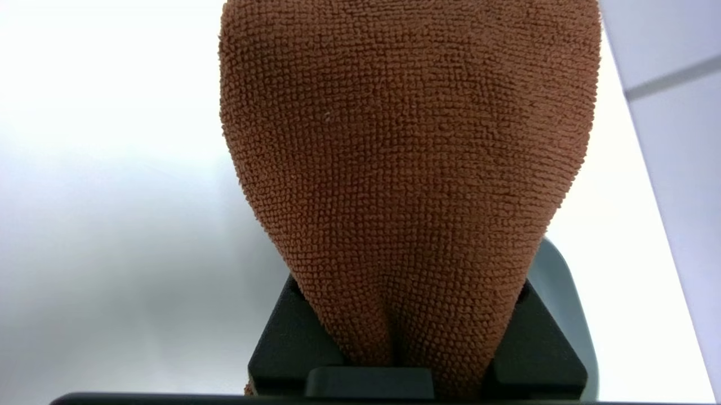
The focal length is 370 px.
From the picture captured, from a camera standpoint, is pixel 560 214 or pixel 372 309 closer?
pixel 372 309

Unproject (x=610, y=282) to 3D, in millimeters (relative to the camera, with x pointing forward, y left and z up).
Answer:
(258, -175, -55)

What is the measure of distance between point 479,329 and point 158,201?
6.37 inches

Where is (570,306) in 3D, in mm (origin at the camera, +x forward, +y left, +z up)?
(228, -130, -64)

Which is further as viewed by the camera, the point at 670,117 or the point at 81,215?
the point at 670,117

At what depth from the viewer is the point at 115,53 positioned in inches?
6.78

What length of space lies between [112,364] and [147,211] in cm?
7.0

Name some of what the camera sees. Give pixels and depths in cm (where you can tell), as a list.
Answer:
- towel [408,169]
- dish [563,293]: 22.8 cm

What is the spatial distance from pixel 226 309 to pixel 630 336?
0.27 m

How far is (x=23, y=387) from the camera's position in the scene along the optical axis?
15.2 cm

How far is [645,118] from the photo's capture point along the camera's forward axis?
288 millimetres

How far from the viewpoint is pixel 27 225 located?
0.514ft

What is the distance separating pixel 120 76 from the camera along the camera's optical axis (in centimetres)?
17.2

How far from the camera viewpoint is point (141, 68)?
17.5 centimetres

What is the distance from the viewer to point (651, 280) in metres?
0.27

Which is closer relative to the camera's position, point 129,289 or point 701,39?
point 129,289

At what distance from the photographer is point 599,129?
26.6 centimetres

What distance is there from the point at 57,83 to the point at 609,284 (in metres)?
0.34
